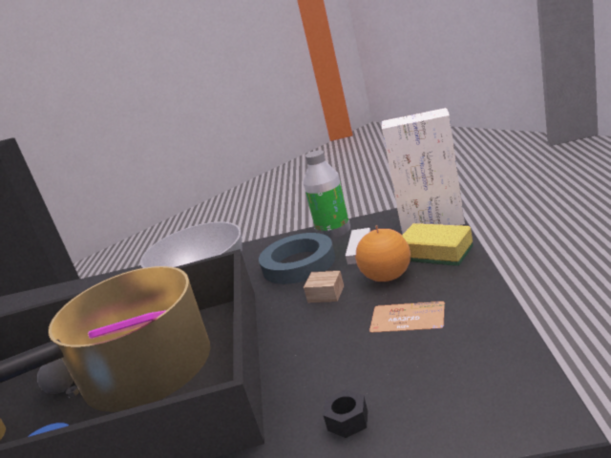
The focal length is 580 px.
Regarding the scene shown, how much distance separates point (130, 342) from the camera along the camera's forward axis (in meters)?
0.624

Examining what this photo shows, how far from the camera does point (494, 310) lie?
0.666m

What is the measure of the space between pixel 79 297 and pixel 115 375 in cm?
15.2

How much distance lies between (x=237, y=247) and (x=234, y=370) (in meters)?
0.328

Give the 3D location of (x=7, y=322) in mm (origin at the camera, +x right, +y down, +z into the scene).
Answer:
(-413, 130, 802)

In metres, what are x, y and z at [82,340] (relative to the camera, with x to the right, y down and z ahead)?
(-0.286, 0.143, 0.742)

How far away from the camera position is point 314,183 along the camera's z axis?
0.909m

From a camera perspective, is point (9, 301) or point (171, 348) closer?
point (171, 348)

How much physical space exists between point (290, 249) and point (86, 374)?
0.377 meters

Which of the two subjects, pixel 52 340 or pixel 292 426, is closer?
pixel 292 426

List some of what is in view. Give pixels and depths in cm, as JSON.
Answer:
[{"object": "bottle", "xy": [325, 197], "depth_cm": 91.4}, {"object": "nut", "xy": [344, 405], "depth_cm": 57.1}, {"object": "pot", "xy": [133, 355], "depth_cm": 63.1}]

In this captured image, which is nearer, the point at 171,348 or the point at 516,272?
the point at 171,348

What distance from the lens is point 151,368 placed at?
64.5 cm

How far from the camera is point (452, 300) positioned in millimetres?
704

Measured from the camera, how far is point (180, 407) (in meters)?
0.535

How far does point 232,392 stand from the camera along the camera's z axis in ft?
1.756

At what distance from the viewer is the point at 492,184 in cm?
266.4

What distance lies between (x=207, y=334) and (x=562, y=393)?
0.434 m
